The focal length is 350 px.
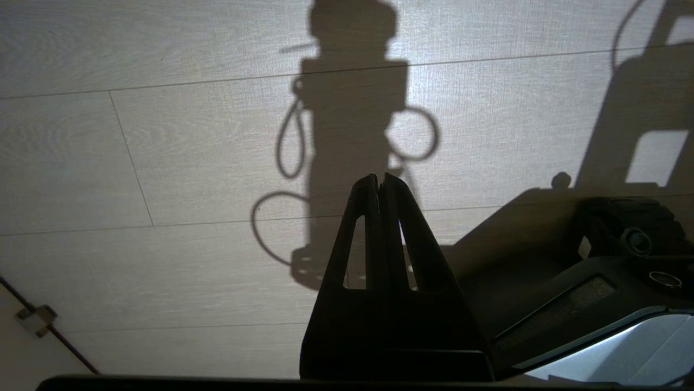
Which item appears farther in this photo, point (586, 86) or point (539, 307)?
point (586, 86)

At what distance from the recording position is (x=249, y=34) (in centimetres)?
41.9

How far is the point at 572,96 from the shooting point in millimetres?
437

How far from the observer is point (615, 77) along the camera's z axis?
0.43 m

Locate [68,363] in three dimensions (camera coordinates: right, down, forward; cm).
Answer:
(-50.7, 30.1, 63.9)

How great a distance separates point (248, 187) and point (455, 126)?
0.29 metres

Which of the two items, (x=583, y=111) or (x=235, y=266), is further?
(x=235, y=266)

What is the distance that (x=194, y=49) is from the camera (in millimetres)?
427

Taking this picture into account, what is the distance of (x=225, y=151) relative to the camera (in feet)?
1.57

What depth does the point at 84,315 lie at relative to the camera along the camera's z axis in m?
0.61

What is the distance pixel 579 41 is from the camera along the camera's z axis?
41.3 centimetres

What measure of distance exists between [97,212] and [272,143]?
294 mm

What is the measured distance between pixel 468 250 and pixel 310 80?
1.079ft

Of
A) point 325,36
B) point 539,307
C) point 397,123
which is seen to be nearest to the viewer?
point 539,307

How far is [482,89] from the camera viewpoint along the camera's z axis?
437 millimetres

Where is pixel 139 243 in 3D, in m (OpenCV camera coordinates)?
(-0.320, 0.069, 0.542)

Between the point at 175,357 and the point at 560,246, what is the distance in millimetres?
676

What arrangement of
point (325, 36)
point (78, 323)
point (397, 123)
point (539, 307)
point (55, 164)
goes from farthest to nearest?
1. point (78, 323)
2. point (55, 164)
3. point (397, 123)
4. point (325, 36)
5. point (539, 307)

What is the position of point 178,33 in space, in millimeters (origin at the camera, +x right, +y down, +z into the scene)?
(-202, -196, 421)

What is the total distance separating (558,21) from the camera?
40.5 centimetres

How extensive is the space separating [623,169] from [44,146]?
0.79 metres

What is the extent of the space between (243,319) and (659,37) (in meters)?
0.69
